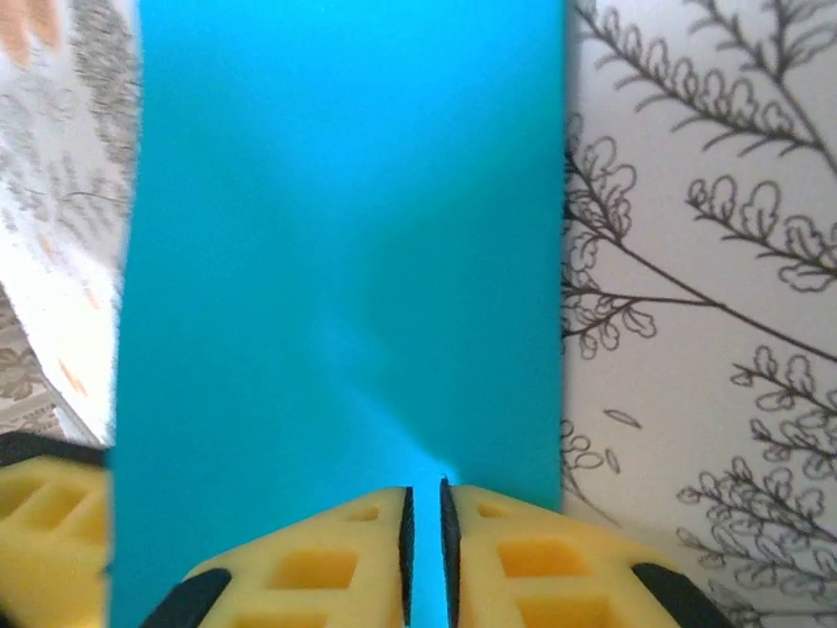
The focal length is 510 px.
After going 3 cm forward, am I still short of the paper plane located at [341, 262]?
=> no
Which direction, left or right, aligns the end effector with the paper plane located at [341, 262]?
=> left
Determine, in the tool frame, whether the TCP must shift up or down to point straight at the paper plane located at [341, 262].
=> up
